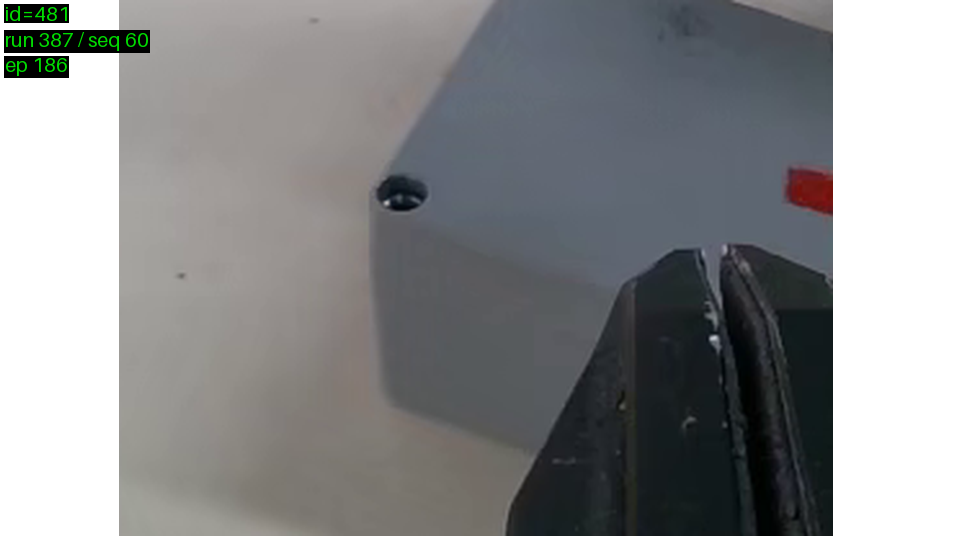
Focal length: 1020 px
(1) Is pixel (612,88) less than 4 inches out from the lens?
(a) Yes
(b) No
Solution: (b)
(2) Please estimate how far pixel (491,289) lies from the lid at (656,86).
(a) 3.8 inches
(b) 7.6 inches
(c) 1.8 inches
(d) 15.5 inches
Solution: (c)
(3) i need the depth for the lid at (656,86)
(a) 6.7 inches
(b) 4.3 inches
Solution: (a)
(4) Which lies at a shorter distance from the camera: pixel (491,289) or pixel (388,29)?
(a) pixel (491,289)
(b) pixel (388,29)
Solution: (a)
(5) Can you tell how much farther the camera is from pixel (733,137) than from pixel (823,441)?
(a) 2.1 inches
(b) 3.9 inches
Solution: (b)
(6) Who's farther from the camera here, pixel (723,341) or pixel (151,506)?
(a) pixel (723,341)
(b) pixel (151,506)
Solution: (b)
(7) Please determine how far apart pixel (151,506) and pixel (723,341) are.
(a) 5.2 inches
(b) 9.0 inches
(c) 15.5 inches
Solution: (a)
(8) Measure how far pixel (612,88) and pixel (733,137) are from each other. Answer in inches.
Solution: 0.9 inches
